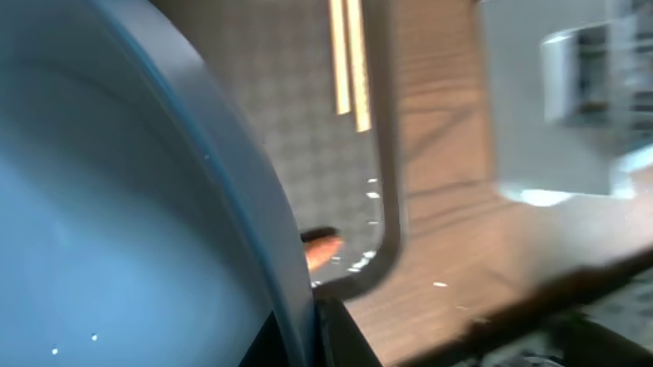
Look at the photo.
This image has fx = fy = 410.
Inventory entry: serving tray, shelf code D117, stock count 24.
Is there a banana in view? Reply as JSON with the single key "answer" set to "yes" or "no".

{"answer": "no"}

What distance separates pixel <510, 247> from the camera?

0.375 m.

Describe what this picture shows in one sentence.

A blurry close view of a large rounded bluish object in front of a dark tray with two pale sticks on it, with a wooden surface and a grey boxy object to the right.

Quick one: depth of the plate at <49, 194>?

0.112 m.

What depth would a depth sensor at the camera report for pixel <342, 293>?

0.304 m.

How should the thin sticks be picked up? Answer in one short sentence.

Grip them gently together near the middle so neither rolls away.

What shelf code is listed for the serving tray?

D117

does the camera sit more than 0.2 m from pixel <240, 39>

Yes.

